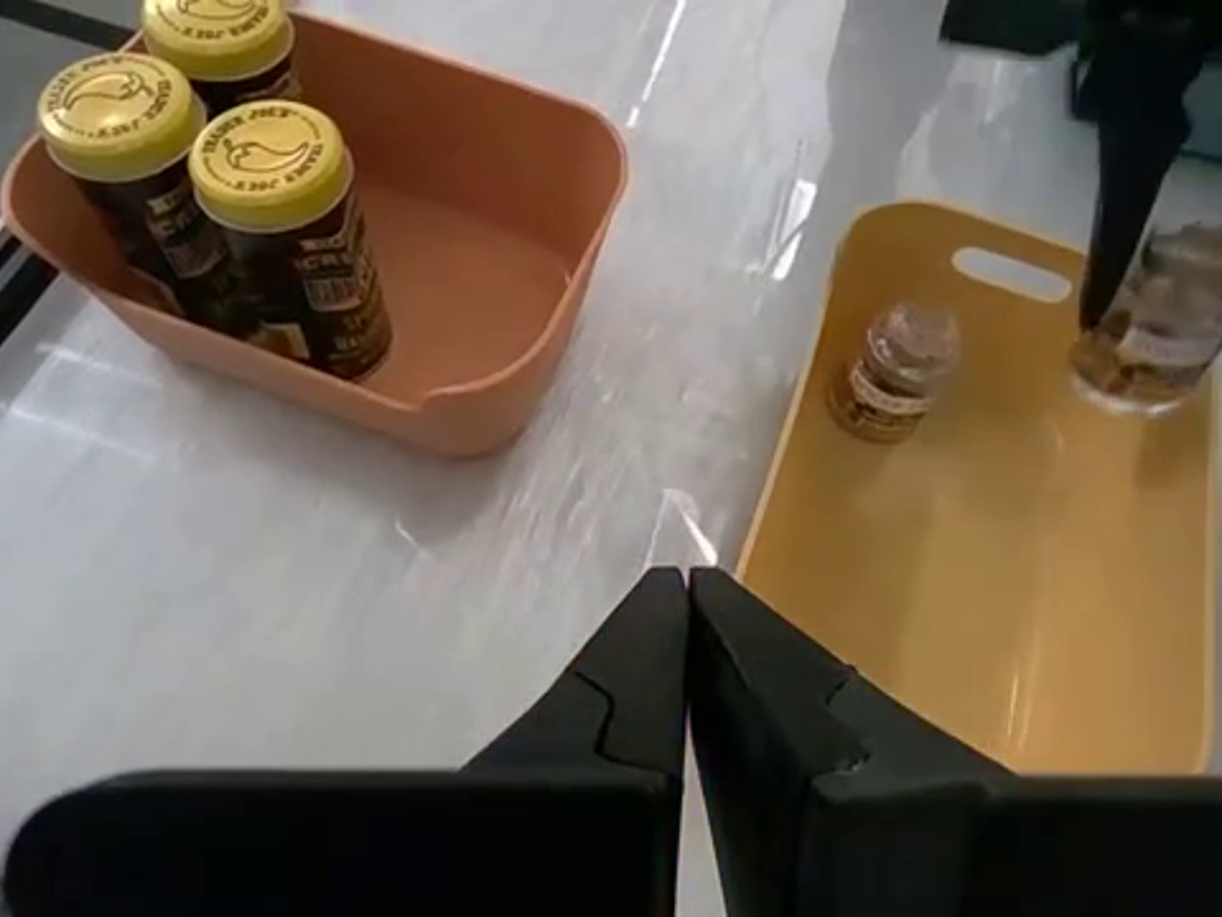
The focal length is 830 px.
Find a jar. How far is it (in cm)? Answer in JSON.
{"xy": [273, 174], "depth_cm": 25.8}
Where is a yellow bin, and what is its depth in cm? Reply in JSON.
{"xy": [986, 556], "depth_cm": 34.2}
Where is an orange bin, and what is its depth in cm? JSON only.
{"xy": [490, 161], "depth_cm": 36.1}
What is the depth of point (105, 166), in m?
0.262
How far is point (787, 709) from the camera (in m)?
0.067
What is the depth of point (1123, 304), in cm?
25.9
